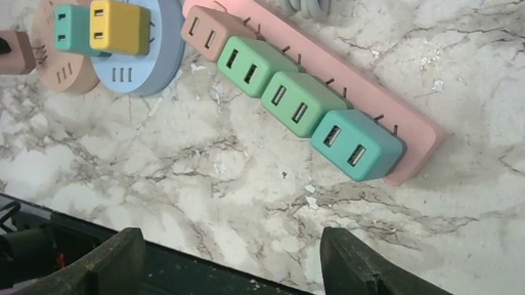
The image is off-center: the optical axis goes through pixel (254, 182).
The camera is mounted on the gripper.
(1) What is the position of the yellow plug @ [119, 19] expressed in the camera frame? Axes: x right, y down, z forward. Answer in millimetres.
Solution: (-110, -132, 361)
